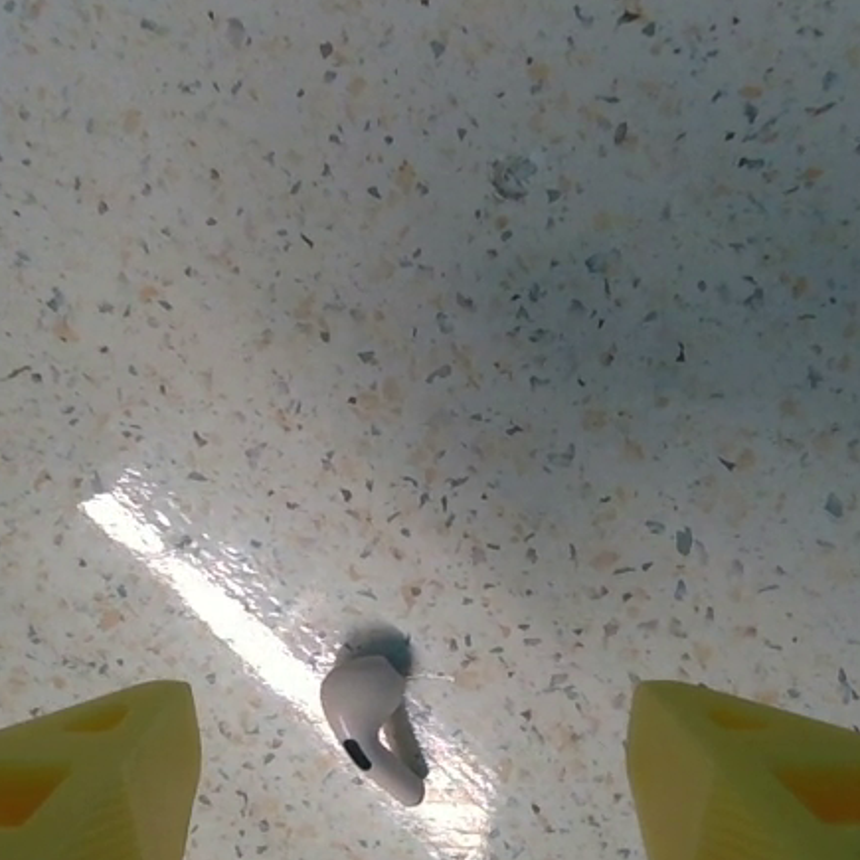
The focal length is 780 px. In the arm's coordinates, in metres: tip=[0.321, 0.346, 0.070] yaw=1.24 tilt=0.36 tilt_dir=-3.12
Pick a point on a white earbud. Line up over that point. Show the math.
White earbud: at (360, 694)
Spot straight below the gripper: (447, 574)
Error right in the picture ~ -0.016 m
Error up in the picture ~ -0.021 m
Picture right, in the arm's axes = (cos(yaw), sin(yaw)) = (cos(1.24), sin(1.24)) = (0.325, 0.946)
Picture up, in the arm's axes = (-sin(yaw), cos(yaw)) = (-0.946, 0.325)
Move = error right * picture right + error up * picture up = -0.016 * (0.325, 0.946) + (-0.021) * (-0.946, 0.325) = (0.015, -0.022) m
Target = tip + move = (0.321, 0.346) + (0.015, -0.022) = (0.336, 0.324) m
Length of the move = sqrt(0.015**2 + (-0.022)**2) = 0.027 m
Already lined up (within 0.02 m)? 0.027 >= 0.02, so no
